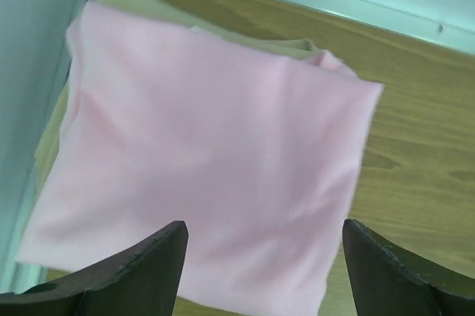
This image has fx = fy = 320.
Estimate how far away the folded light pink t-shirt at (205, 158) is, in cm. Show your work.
Real span ≈ 23.3 cm
Opposite edges: (50, 118), (353, 197)
Span in pixels = √((353 - 50)² + (197 - 118)²) = 313 px
Distance = focal length × real span / span in pixels = 320 × 23.3 / 313 = 23.8 cm
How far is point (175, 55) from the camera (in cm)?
23.4
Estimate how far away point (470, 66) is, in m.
0.31
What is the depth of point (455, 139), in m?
0.30
